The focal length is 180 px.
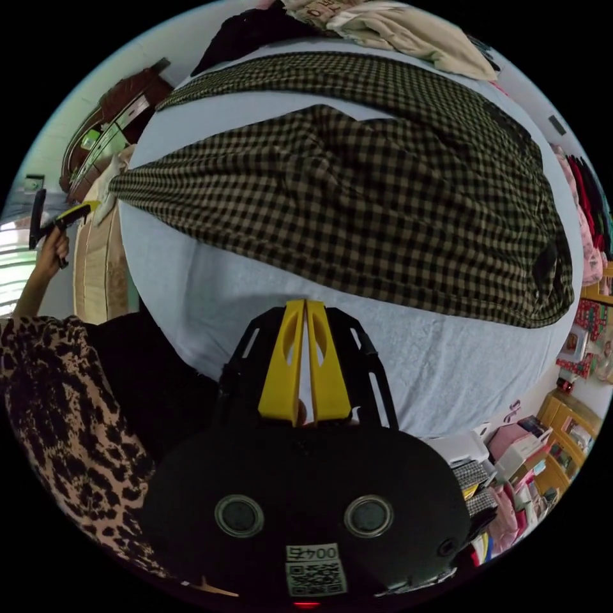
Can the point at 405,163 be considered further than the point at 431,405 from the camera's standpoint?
No

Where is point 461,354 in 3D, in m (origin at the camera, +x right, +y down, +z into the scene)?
(0.227, 0.063, 0.196)

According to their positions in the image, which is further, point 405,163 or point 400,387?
point 400,387

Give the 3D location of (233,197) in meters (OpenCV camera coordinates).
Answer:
(-0.106, -0.164, 0.215)

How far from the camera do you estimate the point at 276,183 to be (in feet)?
0.65

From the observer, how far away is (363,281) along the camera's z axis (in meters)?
0.20

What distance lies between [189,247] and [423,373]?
40.3 cm

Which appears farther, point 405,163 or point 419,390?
point 419,390

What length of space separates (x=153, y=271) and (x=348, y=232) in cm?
34.9

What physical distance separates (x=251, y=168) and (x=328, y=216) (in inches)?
5.39

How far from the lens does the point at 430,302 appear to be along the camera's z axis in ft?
0.61

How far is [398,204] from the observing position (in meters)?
0.18

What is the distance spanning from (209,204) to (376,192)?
242 millimetres

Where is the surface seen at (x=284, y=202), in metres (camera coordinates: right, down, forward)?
(-0.028, -0.139, 0.202)

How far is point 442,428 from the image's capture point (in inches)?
8.31

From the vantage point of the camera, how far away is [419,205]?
0.18 m

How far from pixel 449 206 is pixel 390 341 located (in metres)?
0.20

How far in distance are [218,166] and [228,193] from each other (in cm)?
5.4

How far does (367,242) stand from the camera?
0.646ft

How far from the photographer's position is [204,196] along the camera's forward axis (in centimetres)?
22.3

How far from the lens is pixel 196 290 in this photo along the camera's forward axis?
24.7cm
